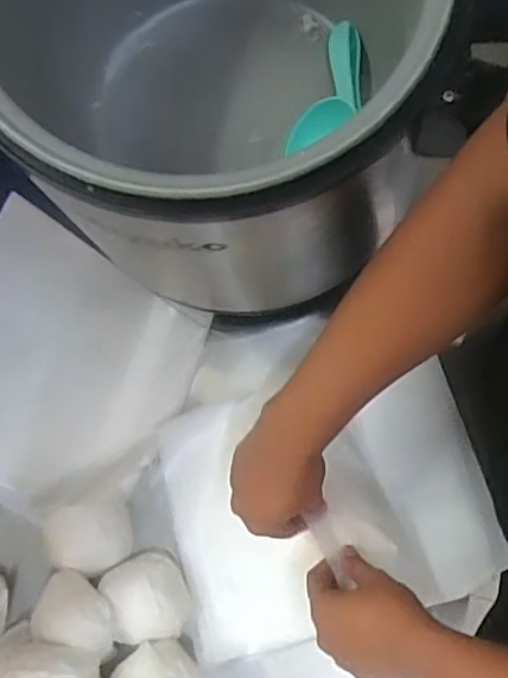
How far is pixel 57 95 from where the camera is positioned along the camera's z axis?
0.749m

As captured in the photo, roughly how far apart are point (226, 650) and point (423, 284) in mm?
422

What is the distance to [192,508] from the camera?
692 millimetres

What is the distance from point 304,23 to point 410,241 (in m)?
0.350

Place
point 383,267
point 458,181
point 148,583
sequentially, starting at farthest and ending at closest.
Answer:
point 148,583, point 383,267, point 458,181

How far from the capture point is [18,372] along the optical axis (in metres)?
0.787

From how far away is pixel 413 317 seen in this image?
0.465 m

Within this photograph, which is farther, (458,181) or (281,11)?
(281,11)

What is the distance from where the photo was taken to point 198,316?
2.350ft

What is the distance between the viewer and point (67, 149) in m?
0.436

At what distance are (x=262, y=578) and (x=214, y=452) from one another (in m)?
0.137

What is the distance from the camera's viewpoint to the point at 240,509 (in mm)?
573

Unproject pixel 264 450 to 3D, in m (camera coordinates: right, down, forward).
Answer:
(0.011, 0.091, 0.538)

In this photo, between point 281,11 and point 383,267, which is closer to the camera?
point 383,267

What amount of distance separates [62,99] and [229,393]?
0.420m

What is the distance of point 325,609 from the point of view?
1.805 ft

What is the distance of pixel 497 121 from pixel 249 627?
520mm

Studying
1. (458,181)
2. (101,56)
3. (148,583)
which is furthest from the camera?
(101,56)

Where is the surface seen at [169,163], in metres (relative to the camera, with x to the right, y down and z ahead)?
(-0.085, -0.183, 0.706)

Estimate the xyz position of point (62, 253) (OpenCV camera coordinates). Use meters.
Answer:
(-0.213, -0.096, 0.779)

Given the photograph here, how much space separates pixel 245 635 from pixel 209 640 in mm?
35

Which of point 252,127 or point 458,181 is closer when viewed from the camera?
point 458,181

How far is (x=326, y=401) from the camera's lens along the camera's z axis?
50.3cm
